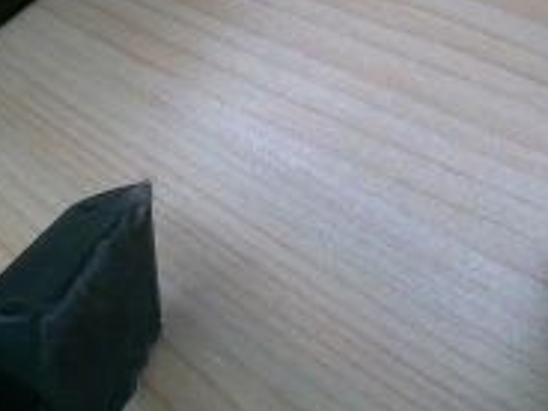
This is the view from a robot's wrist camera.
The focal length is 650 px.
- z offset the spot at pixel x=463, y=81 from the spot at pixel x=123, y=296: 1.8 inches
- d_depth(the spot at pixel x=290, y=108, the spot at pixel x=320, y=376): 0.9 inches
- Euclidean distance the spot at pixel x=195, y=16 to the spot at pixel x=513, y=171: 2.8 inches
- the spot at pixel x=195, y=16 distance from viewpoint: 5.4 inches
- the spot at pixel x=513, y=171 depth estimate: 4.5 inches
- camera range to the spot at pixel x=278, y=1: 5.4 inches
